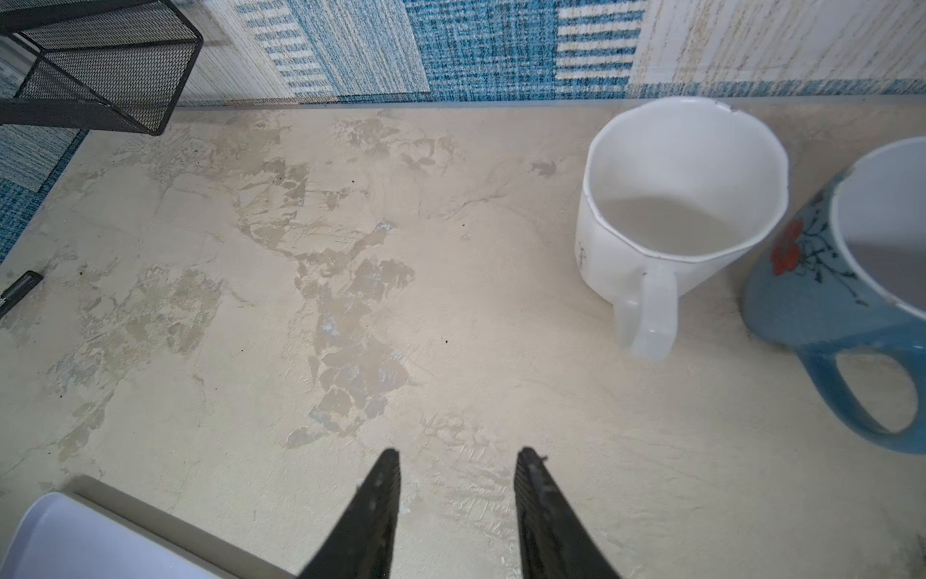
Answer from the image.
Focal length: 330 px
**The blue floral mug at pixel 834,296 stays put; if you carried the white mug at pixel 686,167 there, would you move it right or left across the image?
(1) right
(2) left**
1

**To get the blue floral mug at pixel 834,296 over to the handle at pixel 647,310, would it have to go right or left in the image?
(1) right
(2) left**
2

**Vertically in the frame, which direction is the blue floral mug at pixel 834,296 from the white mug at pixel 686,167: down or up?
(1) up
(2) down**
2

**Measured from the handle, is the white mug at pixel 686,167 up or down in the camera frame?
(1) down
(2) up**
2

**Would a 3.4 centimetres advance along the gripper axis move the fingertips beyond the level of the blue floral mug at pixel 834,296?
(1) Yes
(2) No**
2

